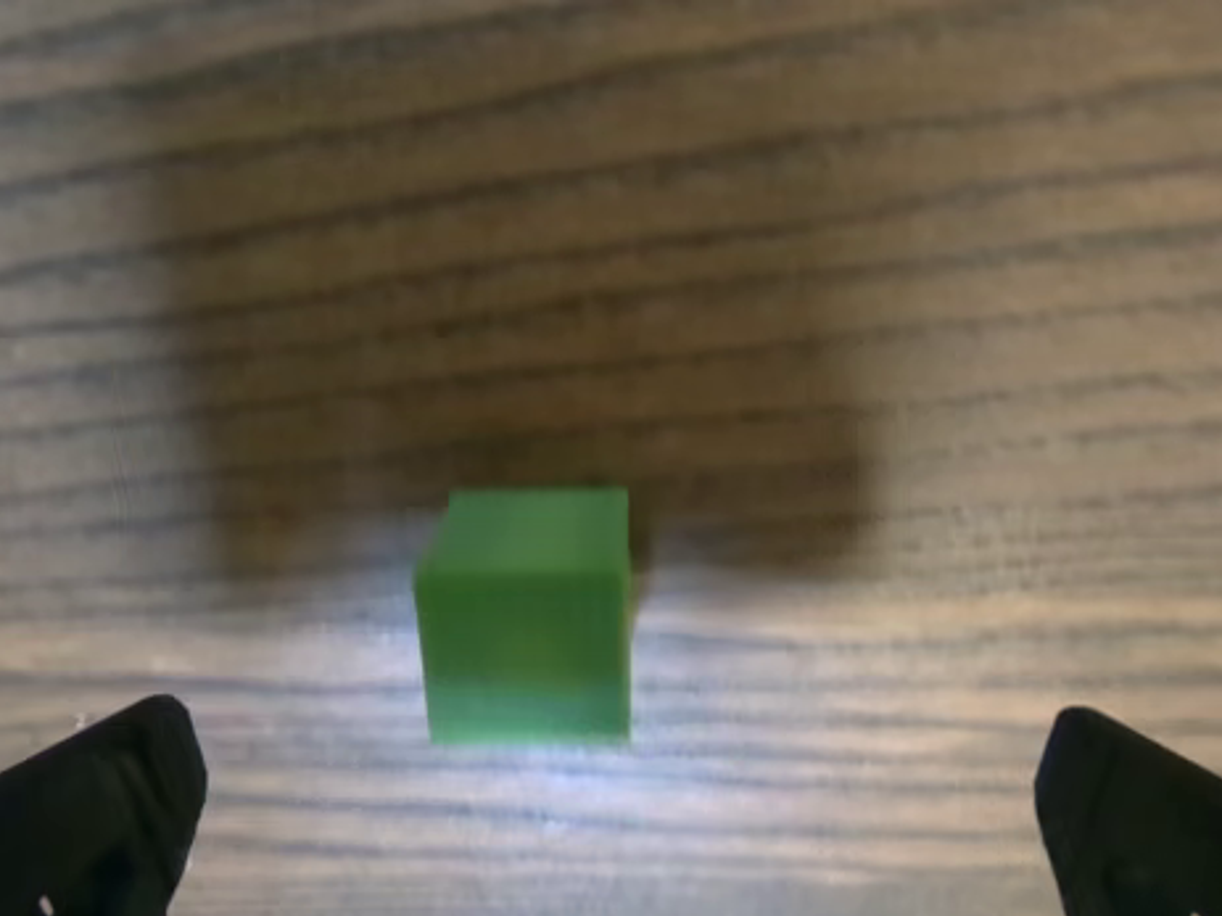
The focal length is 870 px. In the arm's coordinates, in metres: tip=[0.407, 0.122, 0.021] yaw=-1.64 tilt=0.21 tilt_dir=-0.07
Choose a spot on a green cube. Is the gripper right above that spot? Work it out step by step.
Green cube: at (531, 613)
Spot straight below the gripper: (617, 703)
Offset right in the image ≈ -0.011 m
Offset up in the image ≈ 0.011 m
Image right, in the arm's axes = (cos(yaw), sin(yaw)) = (cos(-1.64), sin(-1.64)) = (-0.069, -0.998)
Image up, in the arm's axes = (-sin(yaw), cos(yaw)) = (0.998, -0.069)
Move = offset right × image right + offset up × image up = -0.011 × (-0.069, -0.998) + 0.011 × (0.998, -0.069) = (0.012, 0.010) m
New position = tip + move = (0.407, 0.122) + (0.012, 0.010) = (0.419, 0.132) m
Length of the move = √(0.012² + 0.010²) = 0.016 m
Lined up (within 0.02 m)? 0.016 < 0.02, so yes
